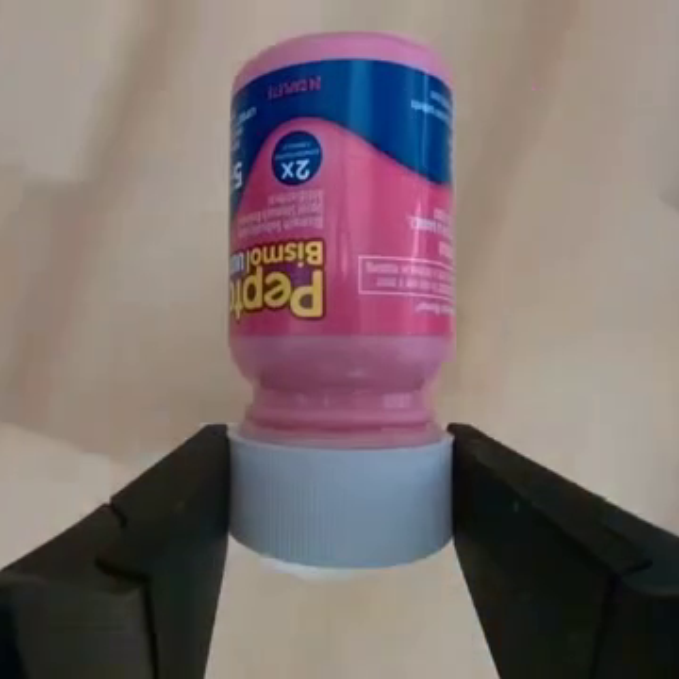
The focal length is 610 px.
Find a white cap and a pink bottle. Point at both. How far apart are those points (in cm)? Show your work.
White cap: at (334, 508), depth ~ 8.7 cm
Pink bottle: at (342, 110), depth ~ 8.6 cm
Difference across the image ~ 5.6 cm
Depth difference = 8.7 - 8.6 = 0.1 cm
Total distance = sqrt(difference across the image**2 + depth difference**2) = sqrt(5.6**2 + 0.1**2) = 5.6 cm
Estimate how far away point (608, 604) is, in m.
0.060
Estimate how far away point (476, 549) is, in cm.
9.0
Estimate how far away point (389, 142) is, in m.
0.086
